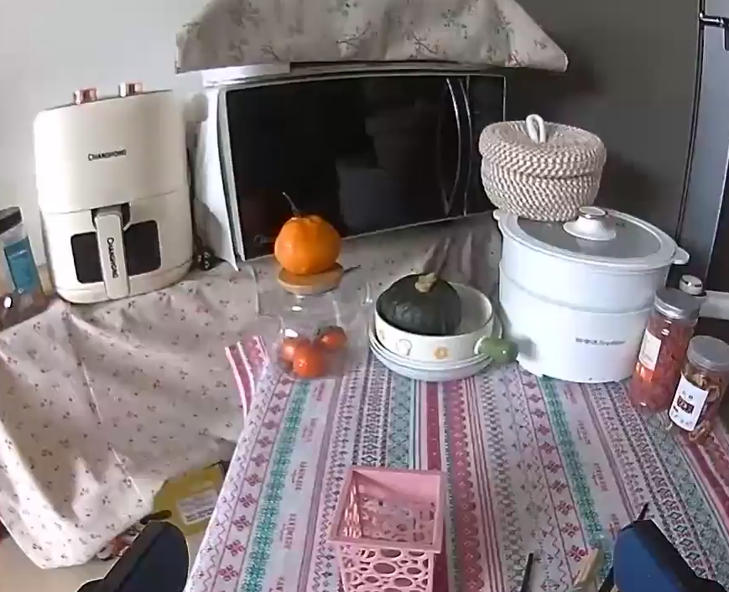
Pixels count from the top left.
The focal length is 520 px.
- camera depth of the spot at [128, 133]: 64 cm
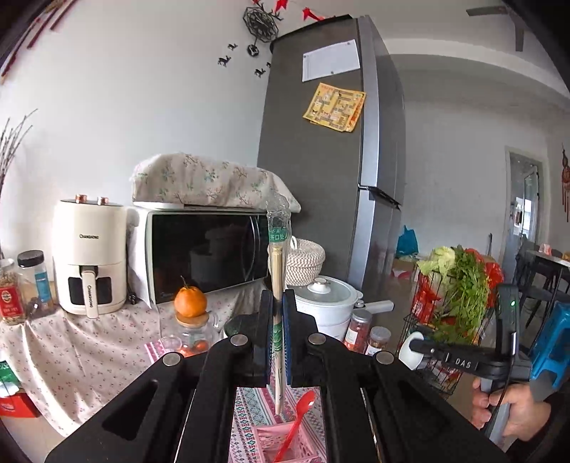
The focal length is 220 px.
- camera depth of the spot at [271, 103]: 104 cm
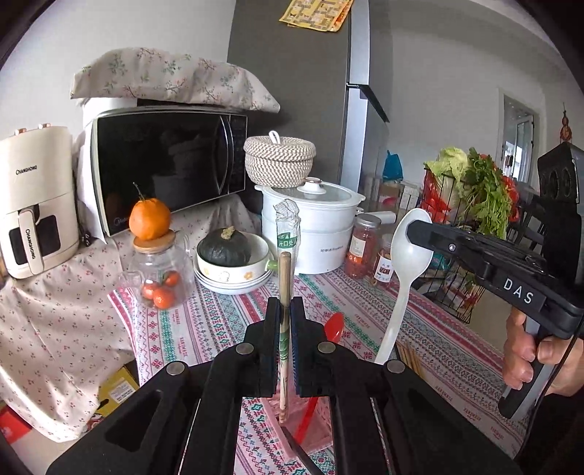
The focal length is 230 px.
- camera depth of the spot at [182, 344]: 31 cm
